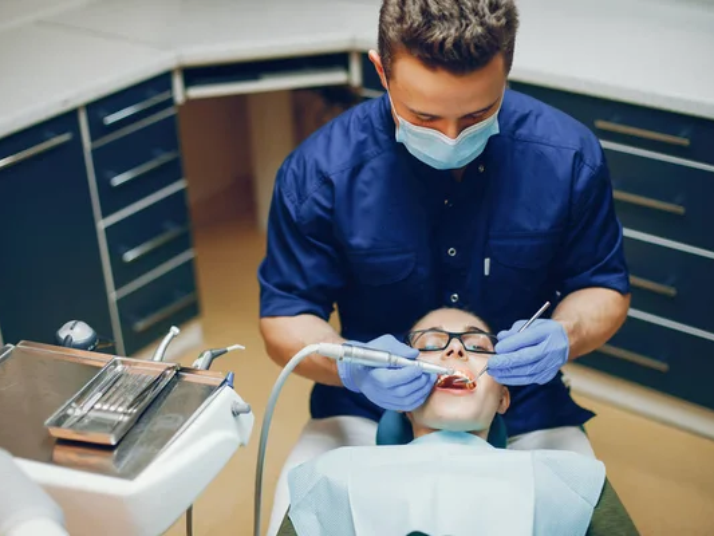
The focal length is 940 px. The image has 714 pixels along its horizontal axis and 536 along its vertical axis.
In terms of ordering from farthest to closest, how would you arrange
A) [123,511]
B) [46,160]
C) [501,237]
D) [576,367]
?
1. [576,367]
2. [46,160]
3. [501,237]
4. [123,511]

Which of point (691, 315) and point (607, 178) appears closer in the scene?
point (607, 178)

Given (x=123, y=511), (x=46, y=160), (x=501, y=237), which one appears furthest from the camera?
(x=46, y=160)

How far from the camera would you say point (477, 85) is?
1458 millimetres

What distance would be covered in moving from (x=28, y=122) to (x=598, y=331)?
4.63 ft

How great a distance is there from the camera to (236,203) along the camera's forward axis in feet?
12.2

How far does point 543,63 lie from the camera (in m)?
2.43

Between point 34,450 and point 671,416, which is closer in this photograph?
point 34,450

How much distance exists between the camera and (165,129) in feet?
8.63

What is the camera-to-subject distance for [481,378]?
161 cm

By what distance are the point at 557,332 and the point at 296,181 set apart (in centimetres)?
55

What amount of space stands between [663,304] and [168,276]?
1409mm

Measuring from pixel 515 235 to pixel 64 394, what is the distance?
91cm

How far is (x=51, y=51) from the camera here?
103 inches

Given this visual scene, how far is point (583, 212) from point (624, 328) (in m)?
0.95

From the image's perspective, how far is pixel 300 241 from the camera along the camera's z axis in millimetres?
1739

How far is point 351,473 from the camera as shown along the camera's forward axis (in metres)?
1.50

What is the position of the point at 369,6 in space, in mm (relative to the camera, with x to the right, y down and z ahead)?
(37, -812, 2905)

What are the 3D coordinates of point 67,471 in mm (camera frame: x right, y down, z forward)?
(-307, 215, 989)

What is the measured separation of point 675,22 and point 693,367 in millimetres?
1034

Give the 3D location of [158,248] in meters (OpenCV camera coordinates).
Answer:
(-0.58, -0.06, 2.73)

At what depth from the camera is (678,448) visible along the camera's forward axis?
2572 mm
